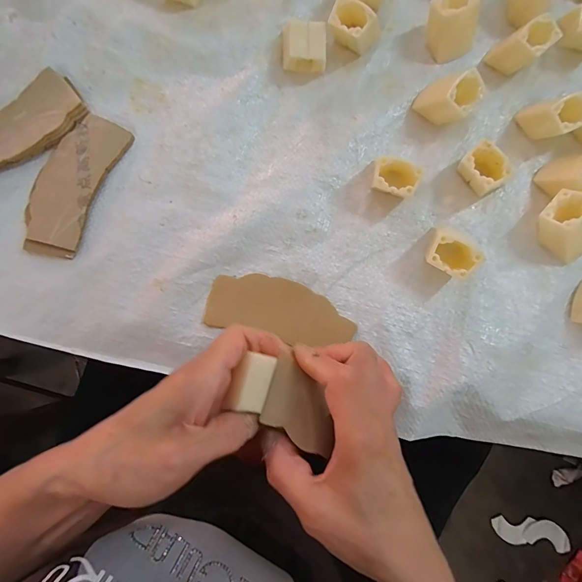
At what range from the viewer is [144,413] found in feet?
0.608

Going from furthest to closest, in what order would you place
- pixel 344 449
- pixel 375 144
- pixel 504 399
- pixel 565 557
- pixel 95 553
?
pixel 565 557 → pixel 375 144 → pixel 504 399 → pixel 95 553 → pixel 344 449

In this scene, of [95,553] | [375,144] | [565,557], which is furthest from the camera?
[565,557]

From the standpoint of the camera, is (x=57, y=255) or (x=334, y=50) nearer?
(x=57, y=255)

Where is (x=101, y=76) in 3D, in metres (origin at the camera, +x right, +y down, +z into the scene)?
(-0.162, -0.184, 0.321)

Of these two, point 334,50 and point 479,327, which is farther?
point 334,50

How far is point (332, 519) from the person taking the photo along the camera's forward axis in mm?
187

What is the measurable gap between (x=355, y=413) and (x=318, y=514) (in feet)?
0.181

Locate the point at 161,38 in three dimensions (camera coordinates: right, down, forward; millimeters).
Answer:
(-112, -218, 323)

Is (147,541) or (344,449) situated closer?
(344,449)

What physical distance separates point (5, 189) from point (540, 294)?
17.15 inches

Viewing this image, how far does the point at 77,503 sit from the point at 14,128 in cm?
29.1

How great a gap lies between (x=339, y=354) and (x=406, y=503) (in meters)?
0.084

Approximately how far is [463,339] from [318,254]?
0.129 m

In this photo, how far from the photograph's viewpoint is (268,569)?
25.0 cm

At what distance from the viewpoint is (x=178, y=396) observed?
0.615 ft

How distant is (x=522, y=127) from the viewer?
0.317 metres

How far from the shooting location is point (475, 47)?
33.6 centimetres

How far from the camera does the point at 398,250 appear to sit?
0.301 m

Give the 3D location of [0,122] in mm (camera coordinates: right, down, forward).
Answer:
(-239, -139, 307)

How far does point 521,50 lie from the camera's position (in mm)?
303

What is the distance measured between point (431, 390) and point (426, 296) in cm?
7.1

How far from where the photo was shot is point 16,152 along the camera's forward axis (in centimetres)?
30.2
